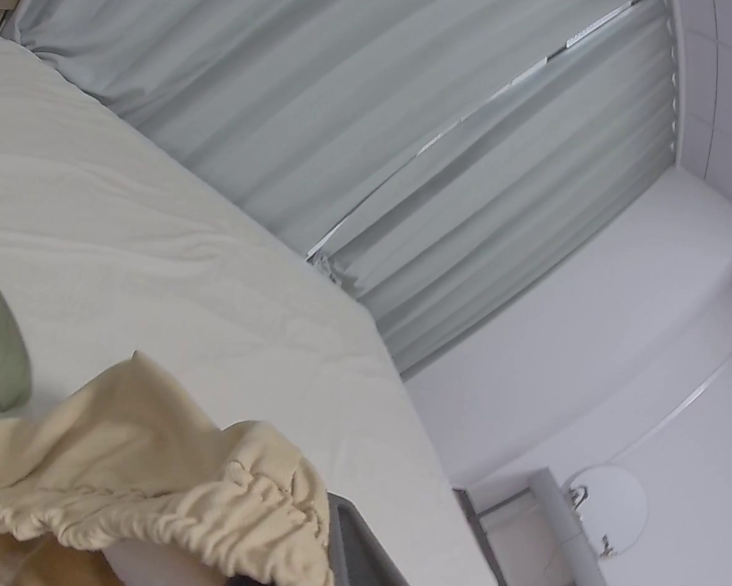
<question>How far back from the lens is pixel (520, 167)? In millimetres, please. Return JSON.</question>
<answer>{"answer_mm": 1497}</answer>
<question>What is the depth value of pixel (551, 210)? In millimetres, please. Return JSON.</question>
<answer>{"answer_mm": 1791}</answer>
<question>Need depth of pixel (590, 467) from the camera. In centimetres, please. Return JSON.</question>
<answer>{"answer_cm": 197.4}</answer>
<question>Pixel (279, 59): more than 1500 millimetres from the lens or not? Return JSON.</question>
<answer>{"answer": false}</answer>
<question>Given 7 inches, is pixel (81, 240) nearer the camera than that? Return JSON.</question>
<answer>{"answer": false}</answer>
